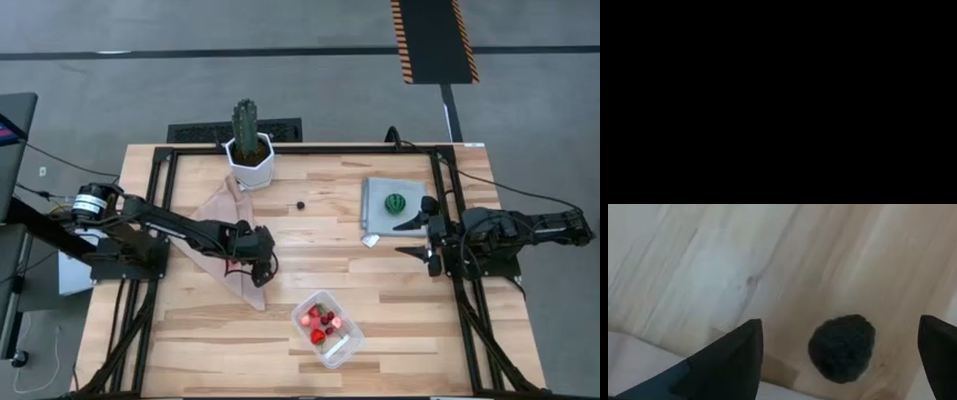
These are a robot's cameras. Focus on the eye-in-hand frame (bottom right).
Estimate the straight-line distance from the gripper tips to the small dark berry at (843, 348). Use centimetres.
~1.1 cm

